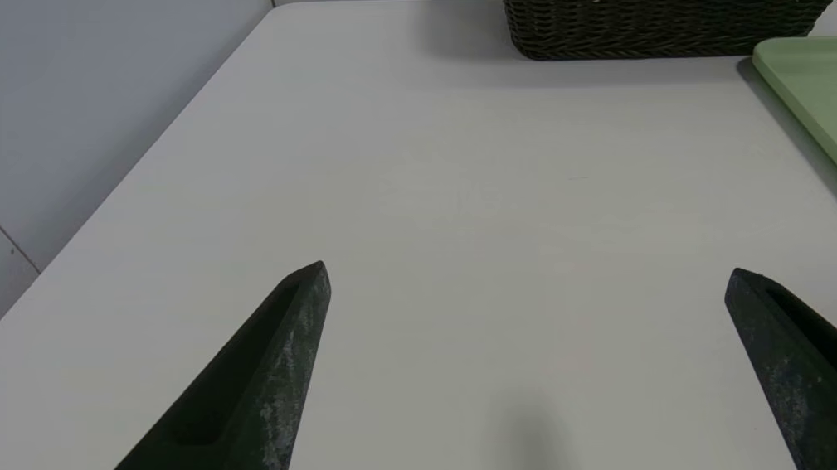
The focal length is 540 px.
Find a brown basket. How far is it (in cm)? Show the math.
Position in the image: (659, 31)
Endpoints: (508, 29), (812, 29)
Size in the image = 812 - 508 = 304 px
Physical size ≈ 23.7 cm
Depth = focal length * physical size / size in the image = 540 * 23.7 / 304 = 42.1 cm
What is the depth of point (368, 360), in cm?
21.6
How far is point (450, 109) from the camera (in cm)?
37.2
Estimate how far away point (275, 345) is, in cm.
9.2
